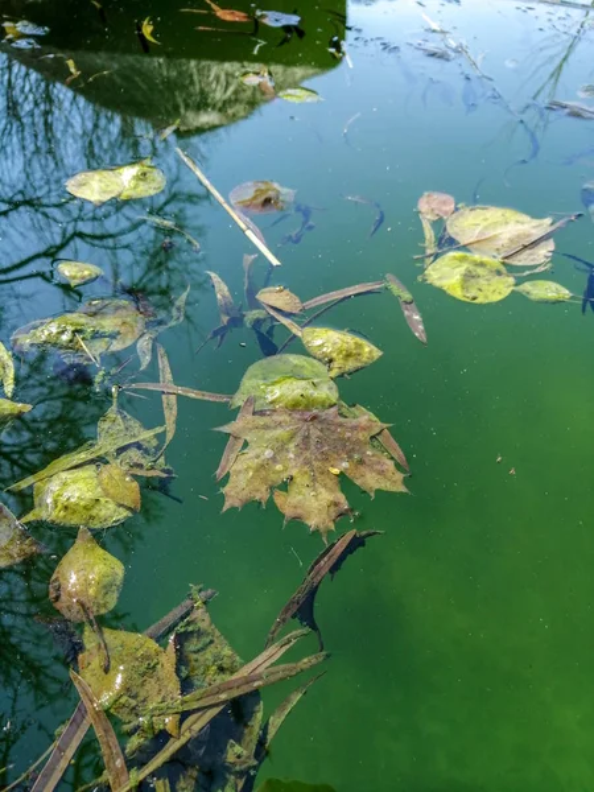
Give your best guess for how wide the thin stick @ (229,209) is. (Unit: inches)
0.2 inches
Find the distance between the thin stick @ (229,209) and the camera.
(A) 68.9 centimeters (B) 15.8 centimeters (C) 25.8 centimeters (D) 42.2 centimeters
(A) 68.9 centimeters
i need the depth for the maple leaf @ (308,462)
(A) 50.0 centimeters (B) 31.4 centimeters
(A) 50.0 centimeters
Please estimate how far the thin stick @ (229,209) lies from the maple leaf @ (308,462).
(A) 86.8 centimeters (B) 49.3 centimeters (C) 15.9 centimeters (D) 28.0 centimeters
(D) 28.0 centimeters
